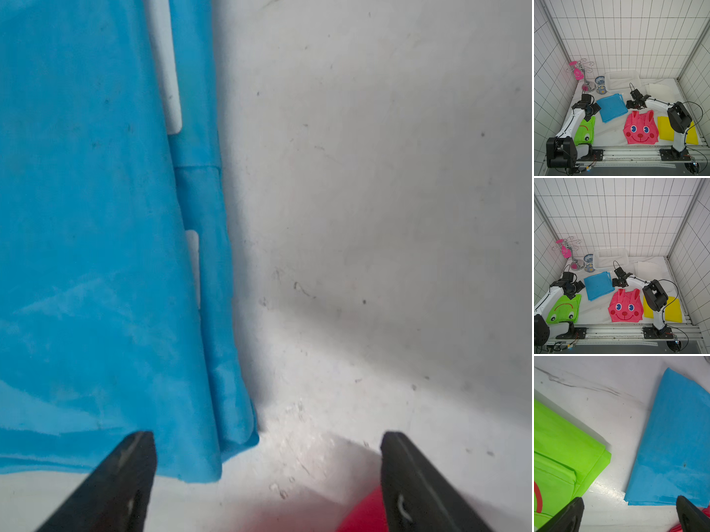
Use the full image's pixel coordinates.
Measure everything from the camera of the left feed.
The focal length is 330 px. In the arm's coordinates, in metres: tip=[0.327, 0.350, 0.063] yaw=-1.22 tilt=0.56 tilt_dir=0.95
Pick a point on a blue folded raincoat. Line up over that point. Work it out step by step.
Blue folded raincoat: at (37, 220)
Going straight down, the gripper lands at: (309, 391)
Error right in the picture ≈ -0.124 m
Error up in the picture ≈ 0.068 m
Picture right, in the arm's axes = (cos(yaw), sin(yaw)) = (cos(-1.22), sin(-1.22)) = (0.344, -0.939)
Picture up, in the arm's axes = (-sin(yaw), cos(yaw)) = (0.939, 0.344)
Move = error right × picture right + error up × picture up = -0.124 × (0.344, -0.939) + 0.068 × (0.939, 0.344) = (0.021, 0.140) m
Goal = tip + move = (0.327, 0.350) + (0.021, 0.140) = (0.348, 0.490) m
Length of the move = √(0.021² + 0.140²) = 0.142 m
Lined up before moving (within 0.02 m)? 0.142 ≥ 0.02, so no
